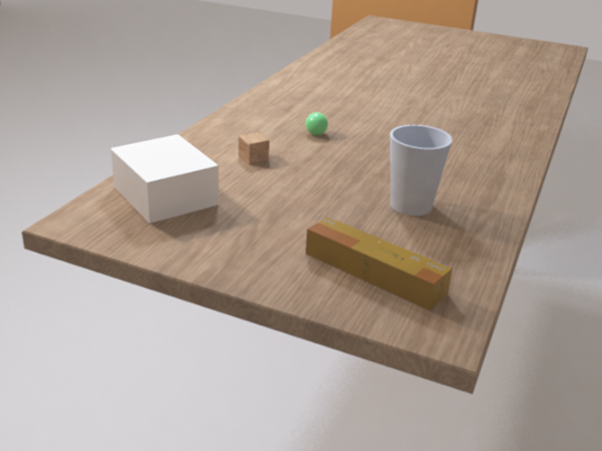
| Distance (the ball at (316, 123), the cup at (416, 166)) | 30.8 centimetres. |
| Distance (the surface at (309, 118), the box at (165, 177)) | 37.6 centimetres. |
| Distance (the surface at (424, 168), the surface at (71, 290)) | 171.1 centimetres. |
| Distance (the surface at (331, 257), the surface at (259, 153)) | 31.4 centimetres. |
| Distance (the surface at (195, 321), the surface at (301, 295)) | 148.4 centimetres. |
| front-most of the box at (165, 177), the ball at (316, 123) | The box. |
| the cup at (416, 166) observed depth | 98.1 centimetres. |
